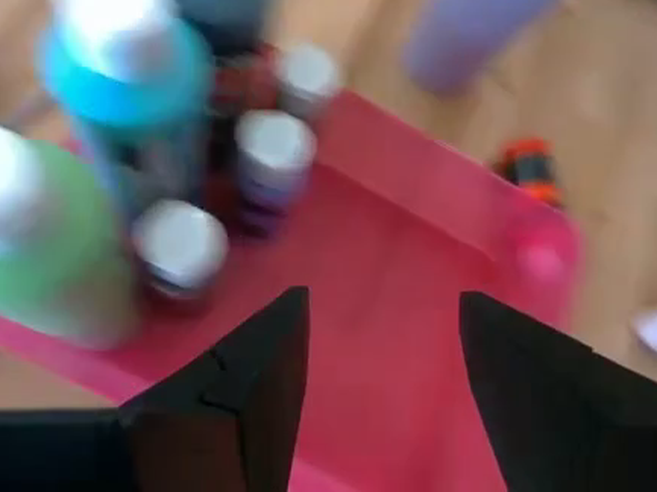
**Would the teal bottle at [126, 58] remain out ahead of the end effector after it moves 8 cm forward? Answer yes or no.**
No.

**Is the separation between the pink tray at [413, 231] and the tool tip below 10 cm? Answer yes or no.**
No.

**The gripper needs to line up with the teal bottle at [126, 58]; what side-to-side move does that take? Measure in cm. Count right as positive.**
-7.2

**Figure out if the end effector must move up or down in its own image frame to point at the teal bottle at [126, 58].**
up

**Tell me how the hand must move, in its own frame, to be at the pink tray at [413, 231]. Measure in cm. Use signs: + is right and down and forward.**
(3.6, 5.9, 20.3)

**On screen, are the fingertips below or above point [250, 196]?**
Below.

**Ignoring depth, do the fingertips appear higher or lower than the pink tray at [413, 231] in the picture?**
Lower.

